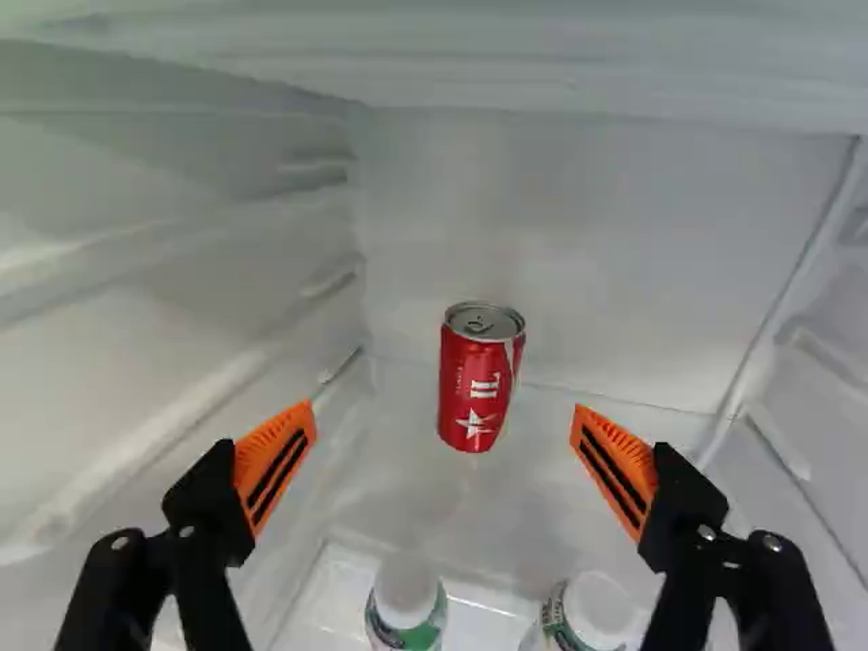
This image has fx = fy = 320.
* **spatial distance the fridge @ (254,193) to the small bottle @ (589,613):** 322 millimeters
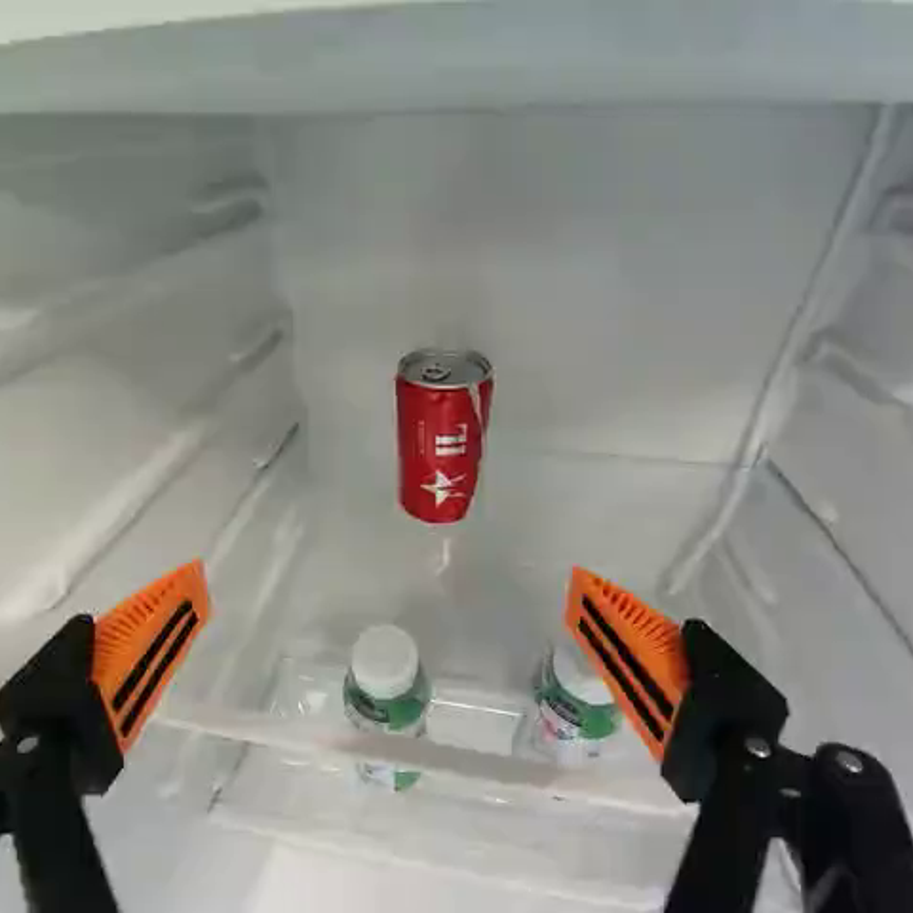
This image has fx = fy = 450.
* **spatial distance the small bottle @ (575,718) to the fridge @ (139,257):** 335 millimeters
